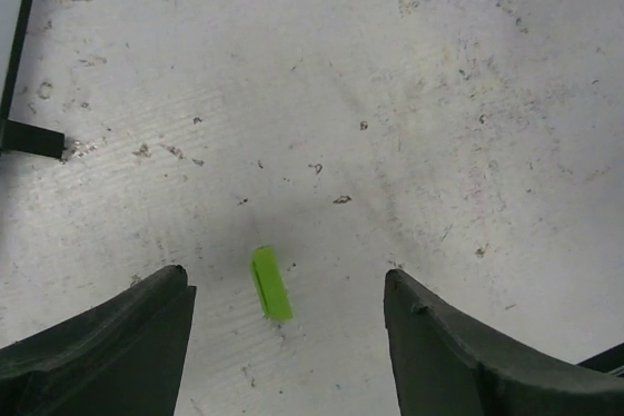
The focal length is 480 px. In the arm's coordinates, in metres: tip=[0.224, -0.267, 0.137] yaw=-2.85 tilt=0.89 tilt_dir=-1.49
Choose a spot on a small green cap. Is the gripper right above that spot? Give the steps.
Small green cap: pixel (270, 283)
Where the gripper would land: (240, 248)
Error right in the image ≈ 0.016 m
Error up in the image ≈ -0.018 m
Image right, in the arm's axes = (cos(yaw), sin(yaw)) = (cos(-2.85), sin(-2.85)) = (-0.958, -0.287)
Image up, in the arm's axes = (-sin(yaw), cos(yaw)) = (0.287, -0.958)
Move = error right · image right + error up · image up = 0.016 · (-0.958, -0.287) + (-0.018) · (0.287, -0.958) = (-0.020, 0.013) m
Target = tip + move = (0.224, -0.267) + (-0.020, 0.013) = (0.204, -0.254) m
Length of the move = √((-0.020)² + 0.013²) = 0.024 m
Lined up (within 0.02 m)? 0.024 ≥ 0.02, so no
